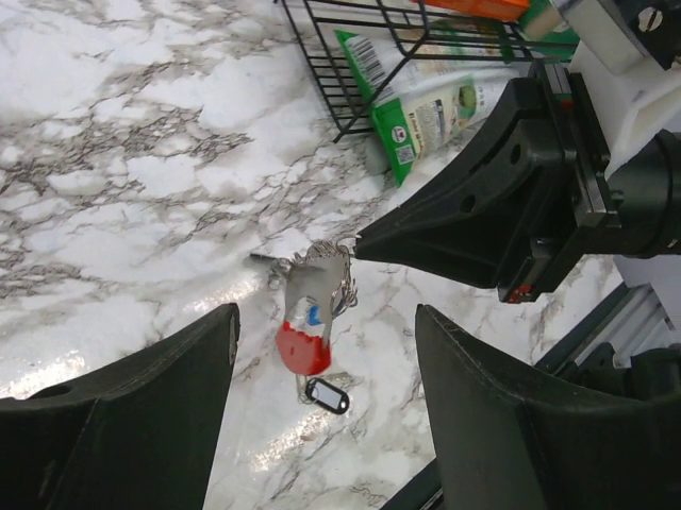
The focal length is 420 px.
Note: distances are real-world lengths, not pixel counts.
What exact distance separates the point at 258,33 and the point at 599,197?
453 millimetres

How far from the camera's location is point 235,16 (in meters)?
0.47

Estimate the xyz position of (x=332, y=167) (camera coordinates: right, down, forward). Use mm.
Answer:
(-12, -105, 473)

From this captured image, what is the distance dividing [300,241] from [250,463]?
0.21 meters

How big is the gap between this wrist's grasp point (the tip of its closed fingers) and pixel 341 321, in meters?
0.27

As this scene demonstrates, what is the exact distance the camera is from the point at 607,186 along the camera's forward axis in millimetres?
147

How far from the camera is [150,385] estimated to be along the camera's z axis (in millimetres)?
81

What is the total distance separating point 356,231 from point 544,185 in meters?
0.31

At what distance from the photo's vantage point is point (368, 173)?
0.50 m

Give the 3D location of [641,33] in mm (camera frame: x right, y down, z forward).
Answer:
(83, -64, 116)

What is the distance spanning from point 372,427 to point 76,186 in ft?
1.10

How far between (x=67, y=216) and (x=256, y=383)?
0.666 ft

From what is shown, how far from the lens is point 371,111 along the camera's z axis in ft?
1.56

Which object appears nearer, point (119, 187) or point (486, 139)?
point (486, 139)

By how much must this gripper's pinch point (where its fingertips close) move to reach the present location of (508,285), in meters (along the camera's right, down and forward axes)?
(0.090, -0.006, 0.061)

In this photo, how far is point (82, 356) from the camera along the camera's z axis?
30.2 centimetres

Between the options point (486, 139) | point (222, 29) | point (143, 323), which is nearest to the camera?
point (486, 139)

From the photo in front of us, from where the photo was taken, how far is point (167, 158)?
1.244 ft

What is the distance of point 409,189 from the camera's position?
0.52 meters

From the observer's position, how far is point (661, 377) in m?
0.46

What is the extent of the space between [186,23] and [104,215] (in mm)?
235

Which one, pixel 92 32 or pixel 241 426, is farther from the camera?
pixel 92 32

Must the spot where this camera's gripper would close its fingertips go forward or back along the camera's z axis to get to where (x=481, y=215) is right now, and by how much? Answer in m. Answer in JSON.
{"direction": "forward", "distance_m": 0.042}

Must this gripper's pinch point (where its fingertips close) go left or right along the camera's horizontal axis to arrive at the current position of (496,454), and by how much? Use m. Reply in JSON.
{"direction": "right", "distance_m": 0.033}

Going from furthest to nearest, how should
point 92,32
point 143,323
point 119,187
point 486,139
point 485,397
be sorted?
point 92,32
point 119,187
point 143,323
point 486,139
point 485,397

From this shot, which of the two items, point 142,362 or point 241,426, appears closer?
point 142,362

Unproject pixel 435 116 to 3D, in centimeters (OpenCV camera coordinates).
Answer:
(10.4, -16.3, 46.9)
